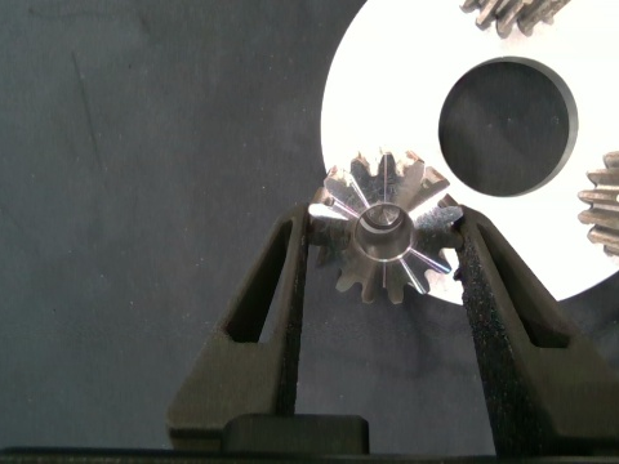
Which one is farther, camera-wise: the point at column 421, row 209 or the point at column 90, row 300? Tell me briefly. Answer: The more distant is the point at column 90, row 300.
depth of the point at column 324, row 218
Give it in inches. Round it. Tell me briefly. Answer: Roughly 5 in from the viewpoint.
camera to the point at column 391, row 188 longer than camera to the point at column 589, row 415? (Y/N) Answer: Y
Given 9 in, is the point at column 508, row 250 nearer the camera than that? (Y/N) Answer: Y
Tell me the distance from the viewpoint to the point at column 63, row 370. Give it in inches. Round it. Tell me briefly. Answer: 8 in from the camera.
